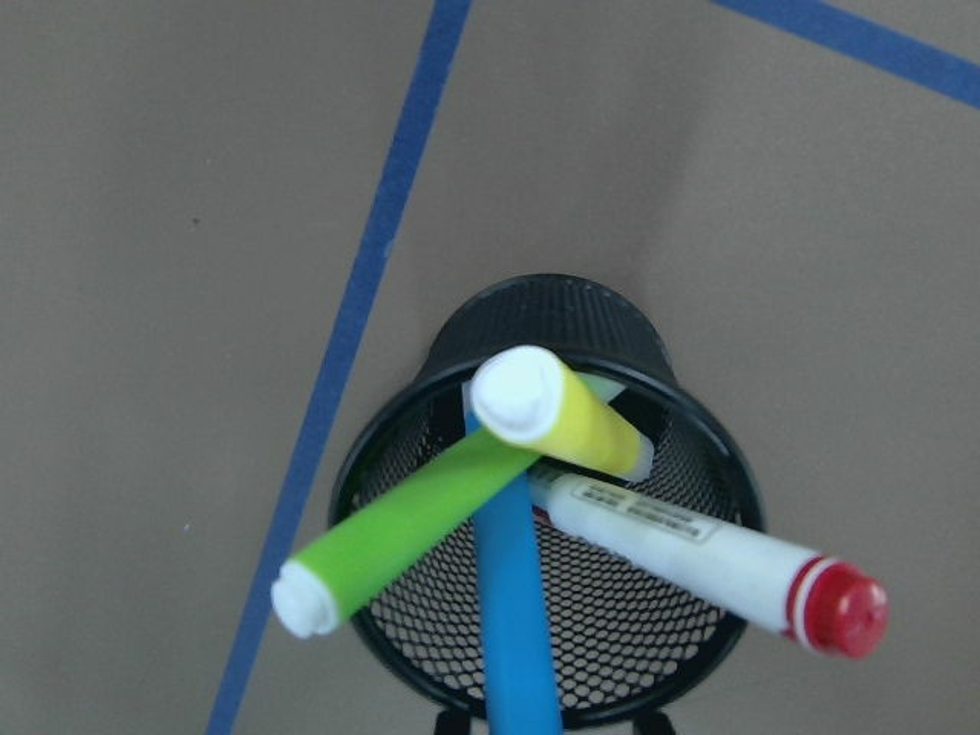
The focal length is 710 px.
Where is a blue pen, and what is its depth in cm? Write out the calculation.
Pixel: (519, 660)
Opposite edges: (480, 612), (544, 604)
Apparent size = sqrt((544 - 480)^2 + (612 - 604)^2) = 64 px
Real size ≈ 1.4 cm
Distance = focal length * real size / apparent size = 710 * 1.4 / 64 = 15.5 cm
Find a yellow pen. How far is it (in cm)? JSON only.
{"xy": [574, 421], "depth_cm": 12.3}
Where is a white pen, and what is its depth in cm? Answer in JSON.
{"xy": [674, 536], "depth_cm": 13.5}
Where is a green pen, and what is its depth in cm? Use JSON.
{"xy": [406, 536], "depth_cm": 13.7}
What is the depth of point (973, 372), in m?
0.221
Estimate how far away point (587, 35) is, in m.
0.200
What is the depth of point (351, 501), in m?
0.143
